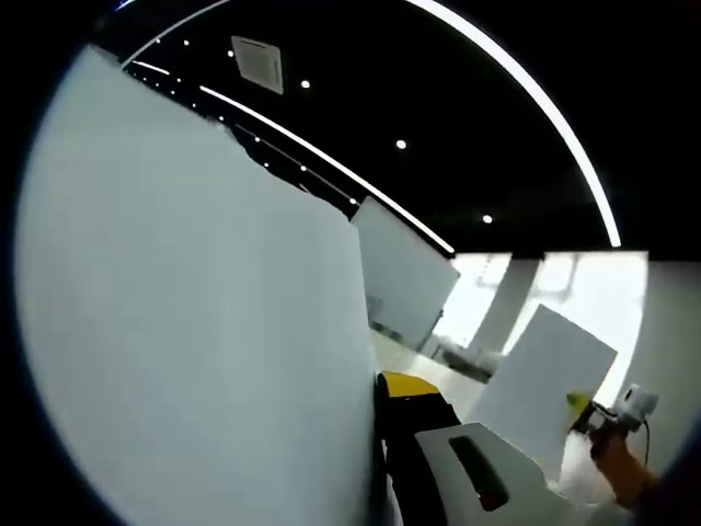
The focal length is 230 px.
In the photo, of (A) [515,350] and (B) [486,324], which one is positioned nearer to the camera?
(A) [515,350]

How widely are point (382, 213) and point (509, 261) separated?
2.967 metres

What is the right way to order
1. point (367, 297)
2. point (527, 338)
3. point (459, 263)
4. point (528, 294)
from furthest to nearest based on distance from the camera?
point (459, 263) > point (528, 294) > point (367, 297) > point (527, 338)

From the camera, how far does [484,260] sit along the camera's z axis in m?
3.912

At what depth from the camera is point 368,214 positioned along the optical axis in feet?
4.306

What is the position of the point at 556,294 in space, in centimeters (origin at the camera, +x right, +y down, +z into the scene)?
(232.8, 38.6, 218.3)

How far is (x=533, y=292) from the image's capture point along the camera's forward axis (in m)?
2.555

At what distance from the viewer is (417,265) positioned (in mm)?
1482

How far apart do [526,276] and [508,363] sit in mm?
3183

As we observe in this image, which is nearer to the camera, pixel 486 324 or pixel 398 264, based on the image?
pixel 398 264

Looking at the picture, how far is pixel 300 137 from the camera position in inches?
148.77

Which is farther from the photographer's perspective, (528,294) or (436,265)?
(528,294)

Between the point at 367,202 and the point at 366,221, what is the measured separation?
11.6cm

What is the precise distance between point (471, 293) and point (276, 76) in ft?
14.642

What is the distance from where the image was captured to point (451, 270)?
1.604 m

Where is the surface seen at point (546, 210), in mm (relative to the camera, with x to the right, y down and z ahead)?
(2213, -661, 2252)

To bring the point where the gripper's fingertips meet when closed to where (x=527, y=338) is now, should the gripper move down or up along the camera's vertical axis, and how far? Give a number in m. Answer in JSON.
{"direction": "down", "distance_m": 0.090}

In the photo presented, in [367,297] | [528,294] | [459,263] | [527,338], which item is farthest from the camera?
[459,263]

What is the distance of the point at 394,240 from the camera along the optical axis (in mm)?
1397

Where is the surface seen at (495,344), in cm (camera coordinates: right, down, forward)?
(166.9, 108.7, 263.9)

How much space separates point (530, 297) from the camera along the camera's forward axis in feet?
8.406

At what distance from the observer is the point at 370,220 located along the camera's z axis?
4.335 ft

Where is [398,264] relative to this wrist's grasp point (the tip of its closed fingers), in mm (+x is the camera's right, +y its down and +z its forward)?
(171, -42, 1298)

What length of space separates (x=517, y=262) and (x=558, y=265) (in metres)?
0.802

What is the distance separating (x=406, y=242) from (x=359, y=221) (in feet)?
1.096

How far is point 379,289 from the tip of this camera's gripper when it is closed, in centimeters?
127.1
